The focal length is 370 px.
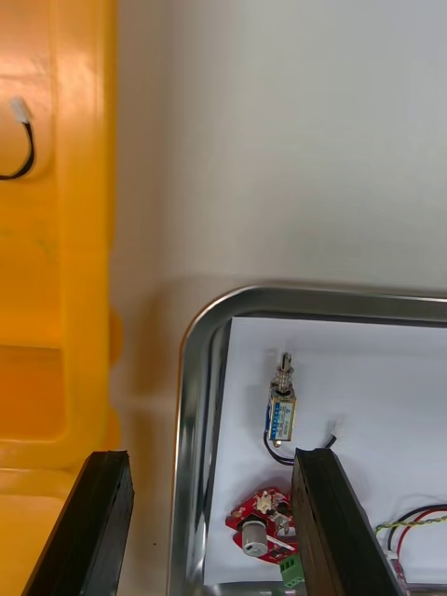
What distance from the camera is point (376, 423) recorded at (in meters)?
0.232

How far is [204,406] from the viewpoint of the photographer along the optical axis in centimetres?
20.0

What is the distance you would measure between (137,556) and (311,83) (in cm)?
31.9

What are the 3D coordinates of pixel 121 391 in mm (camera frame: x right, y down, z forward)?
(-55, 61, 216)

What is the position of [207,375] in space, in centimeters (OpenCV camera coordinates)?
(-0.4, 4.6, 19.5)

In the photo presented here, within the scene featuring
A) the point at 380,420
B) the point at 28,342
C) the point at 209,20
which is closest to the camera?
the point at 209,20

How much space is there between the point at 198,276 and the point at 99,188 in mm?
90

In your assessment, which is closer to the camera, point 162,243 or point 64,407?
point 64,407

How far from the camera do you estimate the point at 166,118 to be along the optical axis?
6.79 inches

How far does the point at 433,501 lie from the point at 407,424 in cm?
7.4

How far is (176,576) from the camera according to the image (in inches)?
8.86

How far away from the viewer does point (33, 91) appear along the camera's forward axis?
0.164 metres

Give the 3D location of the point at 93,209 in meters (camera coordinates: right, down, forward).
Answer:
(-0.039, -0.026, 0.117)

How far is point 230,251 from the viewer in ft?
0.635

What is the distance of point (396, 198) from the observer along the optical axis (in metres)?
0.190

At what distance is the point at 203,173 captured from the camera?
0.181 meters

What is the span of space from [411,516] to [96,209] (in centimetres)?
29.6

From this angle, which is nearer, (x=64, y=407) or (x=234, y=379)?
(x=64, y=407)

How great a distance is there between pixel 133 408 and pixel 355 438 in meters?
0.142

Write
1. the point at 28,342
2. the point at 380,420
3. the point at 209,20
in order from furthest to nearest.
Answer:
1. the point at 380,420
2. the point at 28,342
3. the point at 209,20

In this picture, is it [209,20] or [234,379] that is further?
[234,379]

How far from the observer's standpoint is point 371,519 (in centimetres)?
25.8
